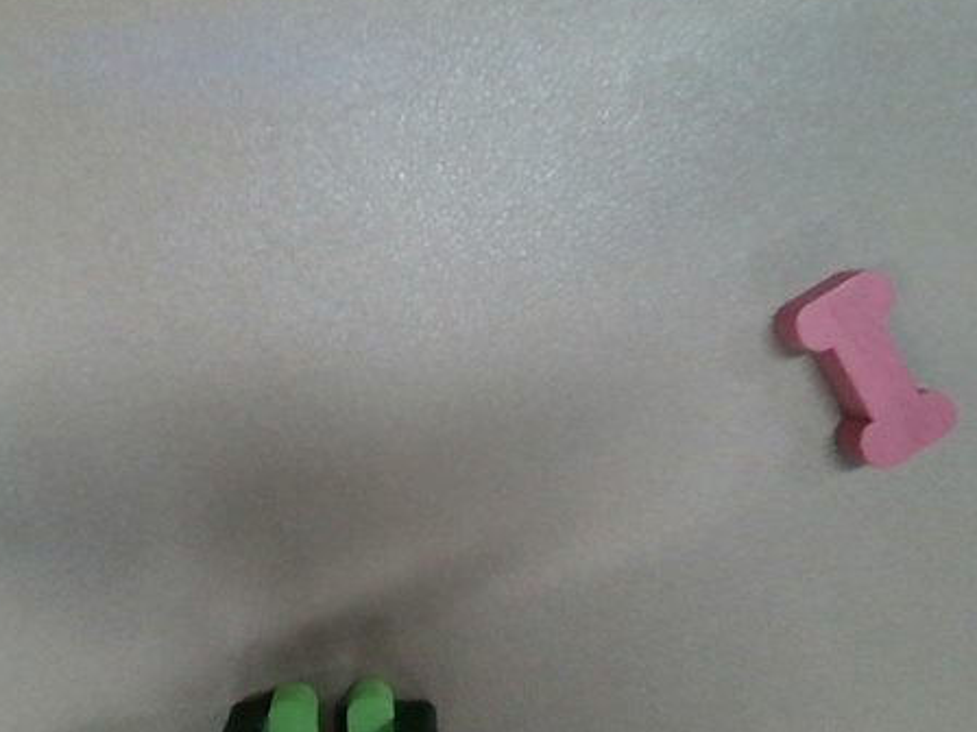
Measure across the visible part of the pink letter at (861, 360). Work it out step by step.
Physical span ~ 3.3 cm
Endpoints: (818, 283), (914, 454)
Span in pixels = sqrt((914 - 818)**2 + (454 - 283)**2) = 196 px
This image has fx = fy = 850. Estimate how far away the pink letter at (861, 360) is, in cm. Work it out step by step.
Depth = focal length * physical span / span in pixels = 850 * 3.3 / 196 = 14.3 cm
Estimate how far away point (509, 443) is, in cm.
14.8
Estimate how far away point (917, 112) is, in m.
0.141
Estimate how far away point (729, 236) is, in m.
0.143
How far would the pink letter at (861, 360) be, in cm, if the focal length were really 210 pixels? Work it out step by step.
Depth = focal length * physical span / span in pixels = 210 * 3.3 / 196 = 3.5 cm
